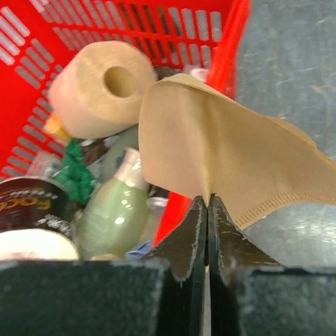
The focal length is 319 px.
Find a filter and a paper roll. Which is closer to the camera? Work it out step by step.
Filter: pixel (234, 157), depth ≈ 14.3 cm
Paper roll: pixel (105, 87), depth ≈ 38.0 cm
Depths: 14.3 < 38.0
Closer: filter
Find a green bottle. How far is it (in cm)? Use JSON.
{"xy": [116, 209], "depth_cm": 38.2}
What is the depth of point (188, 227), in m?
0.10
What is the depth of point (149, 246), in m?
0.37
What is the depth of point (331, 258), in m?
0.42
